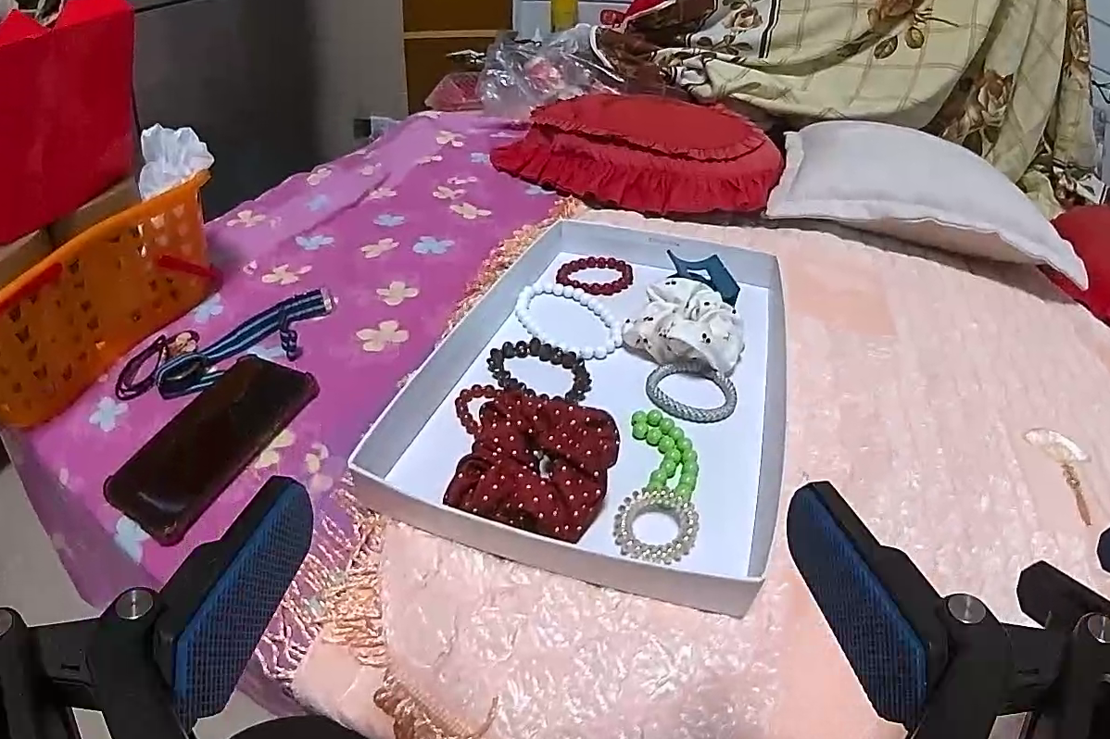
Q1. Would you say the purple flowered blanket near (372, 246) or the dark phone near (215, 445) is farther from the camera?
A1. The purple flowered blanket.

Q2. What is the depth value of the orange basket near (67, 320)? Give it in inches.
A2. 12.8 inches.

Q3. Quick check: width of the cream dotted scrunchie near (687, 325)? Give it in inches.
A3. 2.9 inches.

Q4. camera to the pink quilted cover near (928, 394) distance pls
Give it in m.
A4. 0.362 metres.

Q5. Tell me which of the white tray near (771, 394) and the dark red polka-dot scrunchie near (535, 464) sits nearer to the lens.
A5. The dark red polka-dot scrunchie.

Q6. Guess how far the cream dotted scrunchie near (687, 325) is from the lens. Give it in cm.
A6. 35.9 centimetres.

